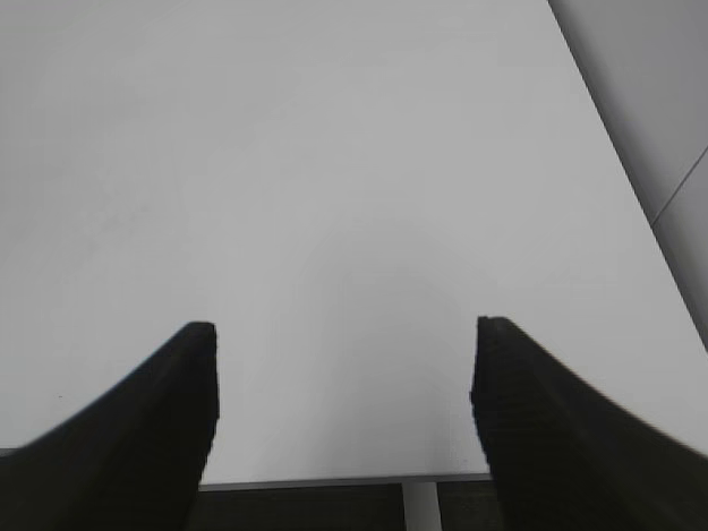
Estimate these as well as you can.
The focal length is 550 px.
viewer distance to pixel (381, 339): 0.387 m.
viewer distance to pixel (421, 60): 0.559 m.
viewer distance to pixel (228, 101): 0.516 m.
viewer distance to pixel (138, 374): 0.094 m.
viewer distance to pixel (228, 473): 0.337 m.
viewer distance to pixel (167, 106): 0.508 m.
